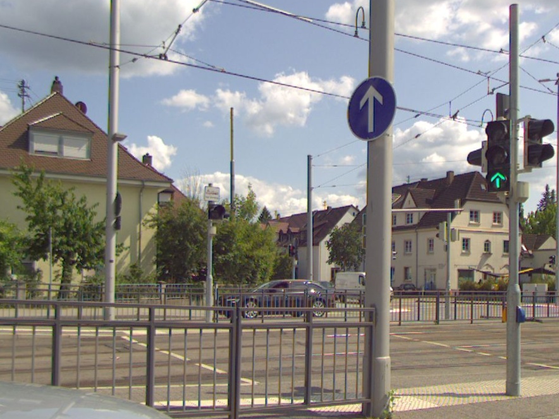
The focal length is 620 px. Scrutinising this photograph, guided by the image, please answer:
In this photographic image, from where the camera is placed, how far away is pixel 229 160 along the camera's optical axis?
41196 millimetres

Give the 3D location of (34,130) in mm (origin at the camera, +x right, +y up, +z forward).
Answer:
(-12021, 3659, 31457)

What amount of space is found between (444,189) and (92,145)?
46.5 metres

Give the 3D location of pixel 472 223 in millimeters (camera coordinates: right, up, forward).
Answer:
(20834, -1459, 66549)

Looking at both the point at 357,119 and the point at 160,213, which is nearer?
the point at 357,119

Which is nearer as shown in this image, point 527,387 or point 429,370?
point 527,387

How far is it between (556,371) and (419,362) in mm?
2056

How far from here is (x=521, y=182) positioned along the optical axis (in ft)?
23.7

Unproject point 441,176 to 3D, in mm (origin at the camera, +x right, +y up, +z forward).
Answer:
(19102, 3685, 73150)

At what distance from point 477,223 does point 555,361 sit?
5953 cm

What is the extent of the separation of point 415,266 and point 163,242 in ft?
140

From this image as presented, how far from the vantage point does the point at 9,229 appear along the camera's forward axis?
2512 centimetres

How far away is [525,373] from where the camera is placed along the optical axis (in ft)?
26.9

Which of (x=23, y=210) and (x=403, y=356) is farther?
(x=23, y=210)

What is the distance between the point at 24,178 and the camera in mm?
26959

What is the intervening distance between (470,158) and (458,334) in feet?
24.5

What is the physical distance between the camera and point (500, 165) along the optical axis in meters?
7.16

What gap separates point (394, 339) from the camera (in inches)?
495

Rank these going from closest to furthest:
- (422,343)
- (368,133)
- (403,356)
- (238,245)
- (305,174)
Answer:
1. (368,133)
2. (403,356)
3. (422,343)
4. (305,174)
5. (238,245)

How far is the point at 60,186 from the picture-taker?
31.4 meters

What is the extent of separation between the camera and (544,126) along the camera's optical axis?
714cm

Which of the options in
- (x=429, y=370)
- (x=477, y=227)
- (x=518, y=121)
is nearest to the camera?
(x=518, y=121)

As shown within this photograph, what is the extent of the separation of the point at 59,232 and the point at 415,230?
163 feet
